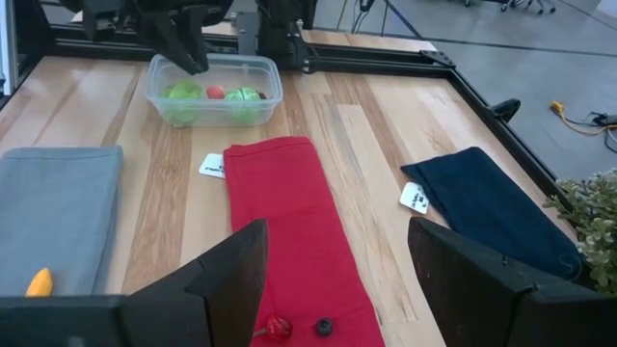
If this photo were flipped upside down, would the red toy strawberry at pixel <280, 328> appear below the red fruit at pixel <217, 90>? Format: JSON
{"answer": "no"}
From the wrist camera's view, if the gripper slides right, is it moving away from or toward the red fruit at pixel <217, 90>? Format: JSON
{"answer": "away from"}
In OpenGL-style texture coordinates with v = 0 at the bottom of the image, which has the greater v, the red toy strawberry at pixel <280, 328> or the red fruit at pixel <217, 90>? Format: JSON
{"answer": "the red fruit"}
